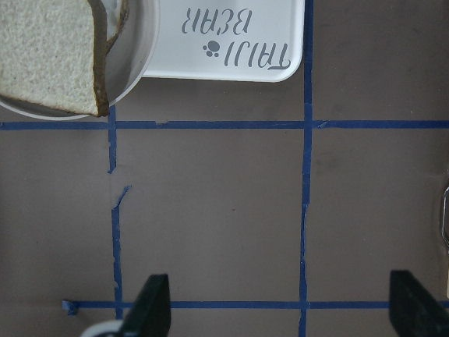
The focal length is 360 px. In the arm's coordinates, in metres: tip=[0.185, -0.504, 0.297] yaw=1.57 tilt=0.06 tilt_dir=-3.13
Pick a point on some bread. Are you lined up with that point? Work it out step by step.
Bread: at (51, 11)
Spot straight below the gripper: (260, 183)
Error right in the image ~ -0.164 m
Error up in the image ~ 0.162 m
Image right, in the arm's axes = (cos(yaw), sin(yaw)) = (cos(1.57), sin(1.57)) = (0.001, 1.000)
Image up, in the arm's axes = (-sin(yaw), cos(yaw)) = (-1.000, 0.001)
Move = error right * image right + error up * image up = -0.164 * (0.001, 1.000) + 0.162 * (-1.000, 0.001) = (-0.162, -0.164) m
Target = tip + move = (0.185, -0.504) + (-0.162, -0.164) = (0.023, -0.668) m
Length of the move = sqrt((-0.162)**2 + (-0.164)**2) = 0.231 m
Lined up (within 0.02 m)? 0.231 >= 0.02, so no
